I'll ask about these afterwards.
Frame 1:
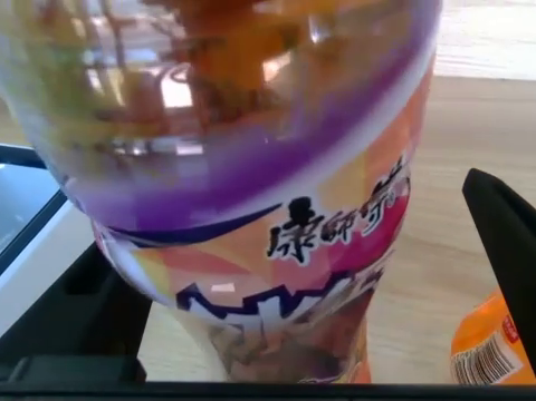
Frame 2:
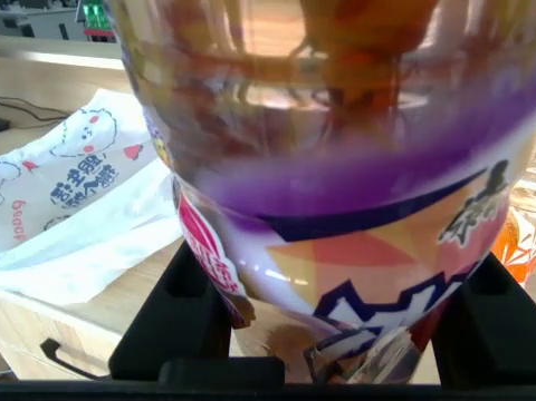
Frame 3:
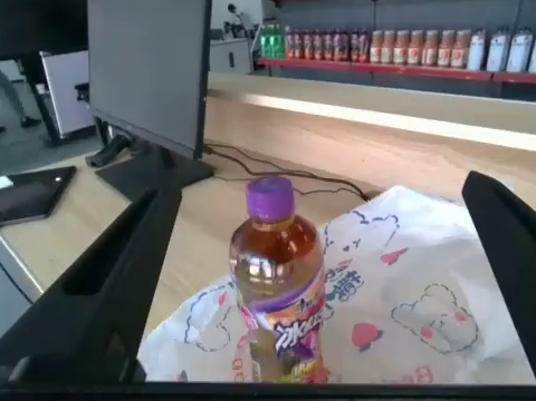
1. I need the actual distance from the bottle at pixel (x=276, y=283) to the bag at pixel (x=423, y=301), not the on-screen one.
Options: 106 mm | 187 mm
187 mm
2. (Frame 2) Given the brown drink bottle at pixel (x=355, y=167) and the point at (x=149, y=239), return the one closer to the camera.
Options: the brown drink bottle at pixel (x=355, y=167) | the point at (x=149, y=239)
the brown drink bottle at pixel (x=355, y=167)
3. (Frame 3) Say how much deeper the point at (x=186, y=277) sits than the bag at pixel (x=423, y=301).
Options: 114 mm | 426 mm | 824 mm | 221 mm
114 mm
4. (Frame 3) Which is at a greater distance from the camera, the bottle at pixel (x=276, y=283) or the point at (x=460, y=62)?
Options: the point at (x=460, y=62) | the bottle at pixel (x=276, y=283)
the point at (x=460, y=62)
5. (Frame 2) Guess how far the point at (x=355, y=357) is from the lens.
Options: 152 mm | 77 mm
77 mm
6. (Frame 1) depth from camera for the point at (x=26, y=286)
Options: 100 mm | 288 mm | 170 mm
170 mm
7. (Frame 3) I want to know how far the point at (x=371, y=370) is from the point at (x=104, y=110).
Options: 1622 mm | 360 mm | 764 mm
764 mm
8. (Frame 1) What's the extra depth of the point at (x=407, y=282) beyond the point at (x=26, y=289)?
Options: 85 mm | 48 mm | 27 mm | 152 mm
27 mm
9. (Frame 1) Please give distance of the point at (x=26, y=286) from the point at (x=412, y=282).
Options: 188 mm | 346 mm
188 mm
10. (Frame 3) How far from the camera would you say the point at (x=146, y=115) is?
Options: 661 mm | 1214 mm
661 mm
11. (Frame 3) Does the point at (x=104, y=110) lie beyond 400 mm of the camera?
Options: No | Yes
Yes
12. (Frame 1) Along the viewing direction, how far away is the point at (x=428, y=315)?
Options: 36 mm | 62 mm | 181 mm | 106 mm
181 mm
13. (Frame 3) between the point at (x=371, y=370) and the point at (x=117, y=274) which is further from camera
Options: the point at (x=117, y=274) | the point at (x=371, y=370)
the point at (x=371, y=370)
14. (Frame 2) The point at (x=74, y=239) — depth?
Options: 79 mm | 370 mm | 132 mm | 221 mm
370 mm
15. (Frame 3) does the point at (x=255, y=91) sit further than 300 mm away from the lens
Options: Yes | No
Yes
